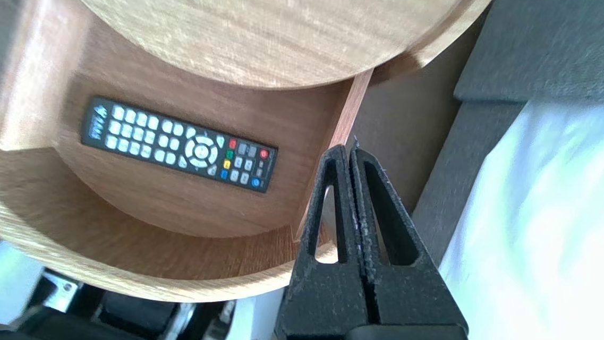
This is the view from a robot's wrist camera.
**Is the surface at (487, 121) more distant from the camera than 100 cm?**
No

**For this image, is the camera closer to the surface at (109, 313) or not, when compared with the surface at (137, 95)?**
No

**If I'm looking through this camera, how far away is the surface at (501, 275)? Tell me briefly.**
Its depth is about 46.9 cm.

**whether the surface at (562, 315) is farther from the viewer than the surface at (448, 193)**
No

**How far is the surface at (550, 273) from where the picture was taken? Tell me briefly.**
It's about 39.6 cm away.

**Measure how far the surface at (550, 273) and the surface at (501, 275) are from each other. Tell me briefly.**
Roughly 7.9 cm in a straight line.

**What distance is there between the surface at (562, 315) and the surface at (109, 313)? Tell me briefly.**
Roughly 72.3 cm.

